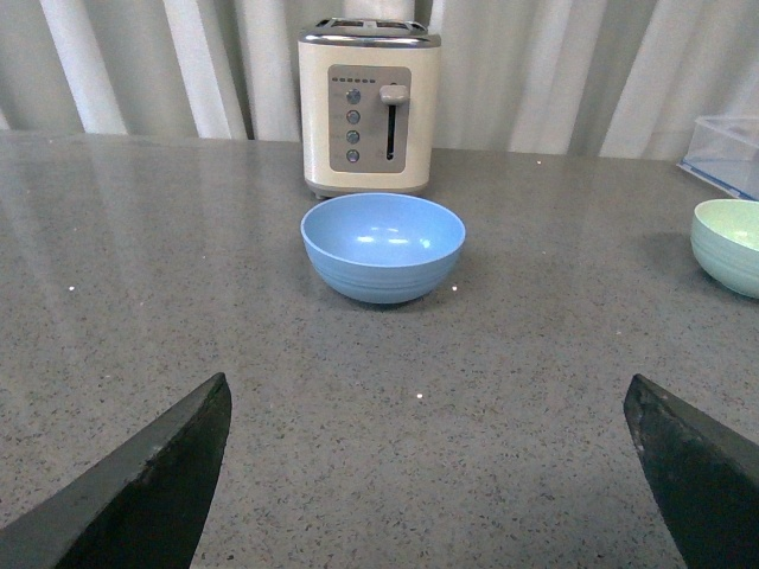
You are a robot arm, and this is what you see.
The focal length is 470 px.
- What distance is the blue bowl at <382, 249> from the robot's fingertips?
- 34.8cm
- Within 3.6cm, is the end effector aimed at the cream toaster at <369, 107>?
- yes
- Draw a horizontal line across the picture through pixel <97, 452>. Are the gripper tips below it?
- no
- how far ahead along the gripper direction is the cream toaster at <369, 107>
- 44.5cm
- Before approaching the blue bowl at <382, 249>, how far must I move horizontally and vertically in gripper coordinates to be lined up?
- left 0.5cm; down 11.9cm
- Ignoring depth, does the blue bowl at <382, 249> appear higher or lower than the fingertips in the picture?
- higher
